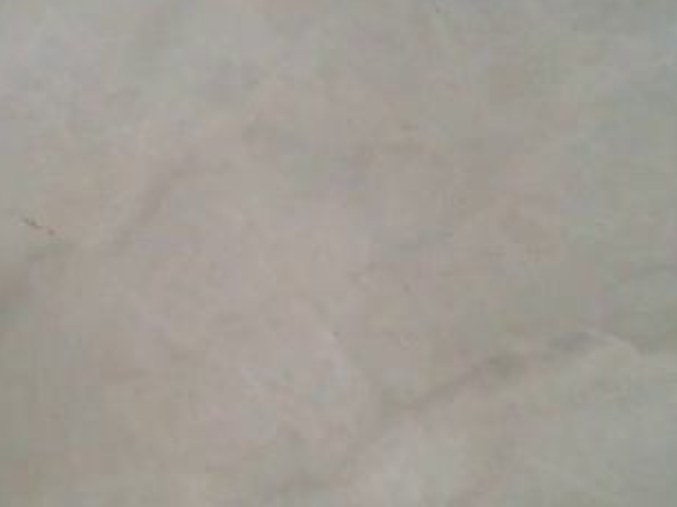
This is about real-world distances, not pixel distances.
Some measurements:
Could you work out the distance between the spot at (x=308, y=162) and the spot at (x=408, y=207)?
3.7 cm
What's the z-distance of the spot at (x=23, y=401) from the camera?
29.0 cm
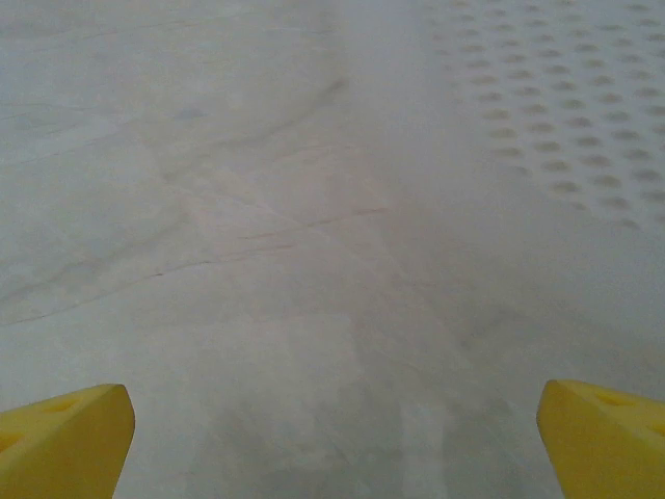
Could you work out the distance between the spot at (x=454, y=449) and the spot at (x=67, y=31)?
26.7 cm
What's the z-distance of the spot at (x=454, y=449) from the camera?
12.9 cm
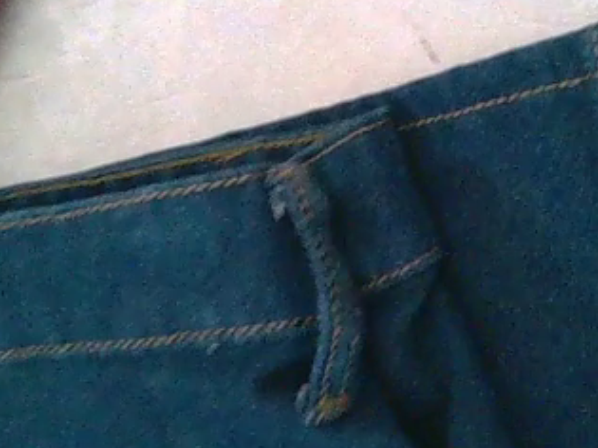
Could you work out the distance between the spot at (x=578, y=177) and the spot at (x=137, y=215)?
11.0 cm
What's the z-distance of the spot at (x=299, y=42) from the camera?
24.4 cm
